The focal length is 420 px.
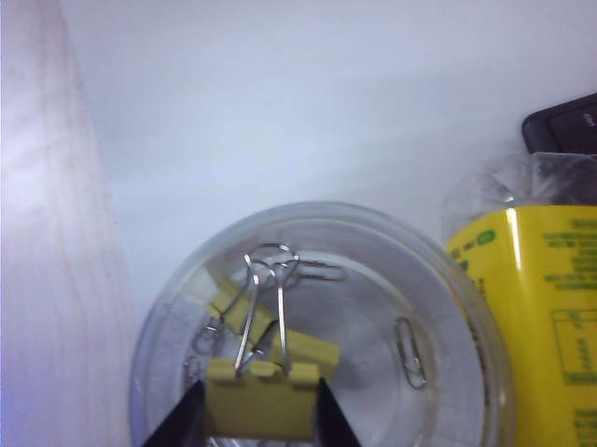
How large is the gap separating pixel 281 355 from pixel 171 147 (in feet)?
0.362

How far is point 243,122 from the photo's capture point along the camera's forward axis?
21.0 cm

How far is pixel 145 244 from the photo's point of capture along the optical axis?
0.608 ft

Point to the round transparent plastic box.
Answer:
(466, 308)

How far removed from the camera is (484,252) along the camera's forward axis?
0.482ft

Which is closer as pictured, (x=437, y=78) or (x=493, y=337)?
(x=493, y=337)

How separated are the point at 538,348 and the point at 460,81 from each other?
0.505 feet

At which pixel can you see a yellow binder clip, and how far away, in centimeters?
[262, 399], 9.5 centimeters

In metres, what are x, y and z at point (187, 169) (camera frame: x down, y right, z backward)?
(-0.024, -0.054, -0.199)

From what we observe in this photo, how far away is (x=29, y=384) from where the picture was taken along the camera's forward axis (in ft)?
0.537

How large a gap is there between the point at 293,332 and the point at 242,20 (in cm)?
17.1

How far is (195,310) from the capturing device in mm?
176

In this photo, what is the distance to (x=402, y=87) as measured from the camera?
0.738ft

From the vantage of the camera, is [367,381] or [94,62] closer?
[367,381]

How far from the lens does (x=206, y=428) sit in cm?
9.2

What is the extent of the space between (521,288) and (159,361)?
13.5 cm

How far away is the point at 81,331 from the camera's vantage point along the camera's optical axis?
0.171 meters

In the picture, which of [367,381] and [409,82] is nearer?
[367,381]

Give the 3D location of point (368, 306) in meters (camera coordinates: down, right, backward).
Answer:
(0.036, 0.027, -0.180)
